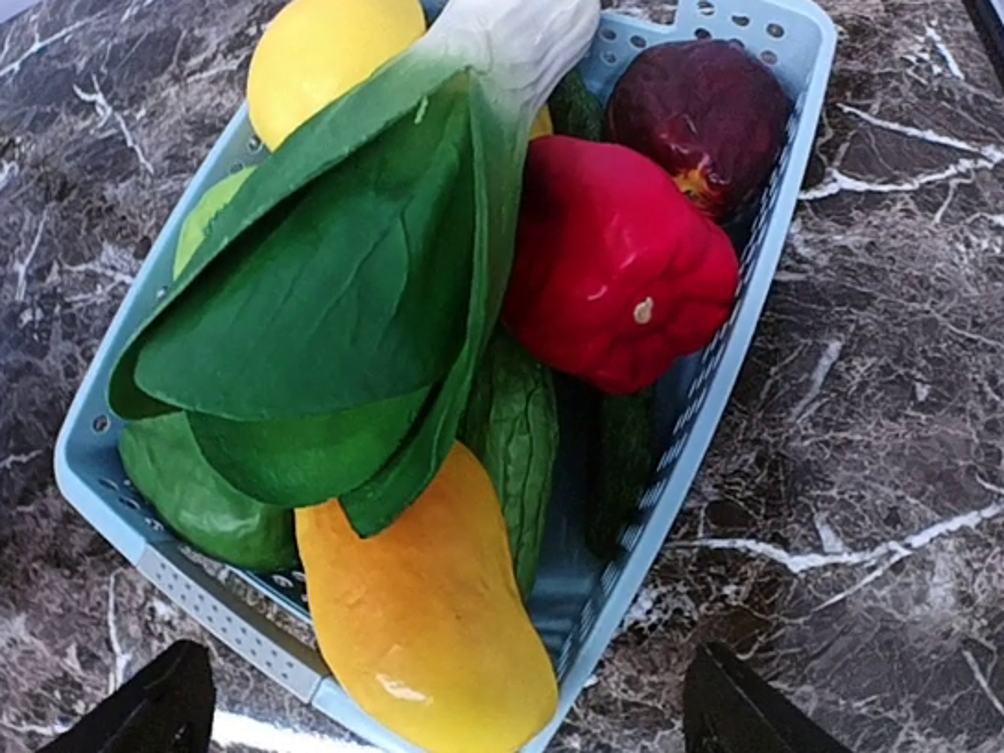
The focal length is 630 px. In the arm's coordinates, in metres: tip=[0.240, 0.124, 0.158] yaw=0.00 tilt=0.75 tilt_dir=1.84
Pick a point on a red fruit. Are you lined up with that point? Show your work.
Red fruit: at (704, 107)
Going straight down, the gripper lands at: (503, 634)
Offset right in the image ≈ 0.072 m
Offset up in the image ≈ 0.163 m
Image right, in the arm's axes = (cos(yaw), sin(yaw)) = (cos(0.00), sin(0.00)) = (1.000, 0.000)
Image up, in the arm's axes = (-sin(yaw), cos(yaw)) = (0.000, 1.000)
Move = offset right × image right + offset up × image up = 0.072 × (1.000, 0.000) + 0.163 × (0.000, 1.000) = (0.072, 0.163) m
Target = tip + move = (0.240, 0.124) + (0.072, 0.163) = (0.312, 0.287) m
Distance to move = √(0.072² + 0.163²) = 0.178 m
Lined up (within 0.02 m)? 0.178 ≥ 0.02, so no
